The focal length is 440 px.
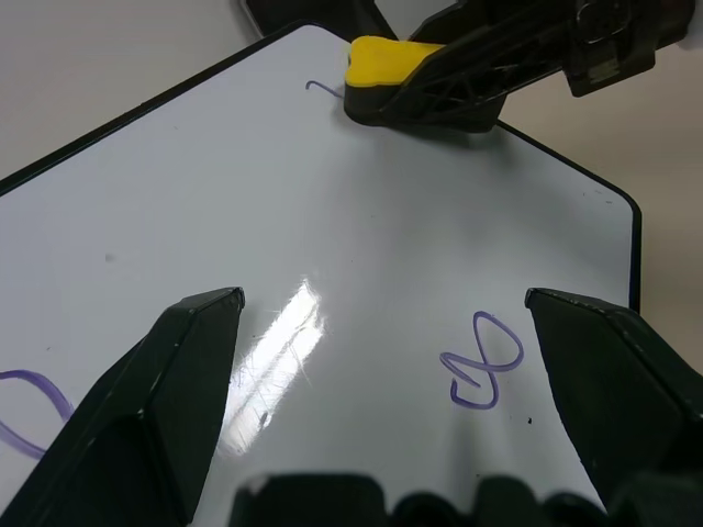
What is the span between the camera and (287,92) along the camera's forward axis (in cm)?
18.5

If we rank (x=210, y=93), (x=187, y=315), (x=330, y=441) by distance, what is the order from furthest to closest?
1. (x=210, y=93)
2. (x=330, y=441)
3. (x=187, y=315)

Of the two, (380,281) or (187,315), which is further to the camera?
(380,281)

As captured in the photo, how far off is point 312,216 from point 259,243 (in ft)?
0.08

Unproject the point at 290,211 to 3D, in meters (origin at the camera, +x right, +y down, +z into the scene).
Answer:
(-0.021, -0.019, 0.149)

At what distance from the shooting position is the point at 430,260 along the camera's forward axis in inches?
6.17

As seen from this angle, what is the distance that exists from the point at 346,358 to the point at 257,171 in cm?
7.5

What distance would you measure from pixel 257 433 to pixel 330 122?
0.13 meters

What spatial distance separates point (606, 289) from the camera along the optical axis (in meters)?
0.18

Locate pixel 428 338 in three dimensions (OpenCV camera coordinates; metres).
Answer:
(0.025, 0.023, 0.137)

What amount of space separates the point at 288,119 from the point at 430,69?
2.34 inches

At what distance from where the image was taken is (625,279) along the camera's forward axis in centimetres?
18.4

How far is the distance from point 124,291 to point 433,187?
0.12 m

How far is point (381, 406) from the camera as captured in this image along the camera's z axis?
12.0cm

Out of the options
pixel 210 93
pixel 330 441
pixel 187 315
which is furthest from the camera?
pixel 210 93

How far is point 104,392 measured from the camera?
6.2 centimetres

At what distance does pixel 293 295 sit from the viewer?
13.1 centimetres

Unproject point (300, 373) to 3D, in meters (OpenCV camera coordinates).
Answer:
(-0.014, 0.029, 0.117)

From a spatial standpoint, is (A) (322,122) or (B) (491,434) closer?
(B) (491,434)

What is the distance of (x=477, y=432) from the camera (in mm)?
123

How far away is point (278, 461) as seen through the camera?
4.02 inches

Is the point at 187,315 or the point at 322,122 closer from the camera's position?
the point at 187,315

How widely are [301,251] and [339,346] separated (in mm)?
34
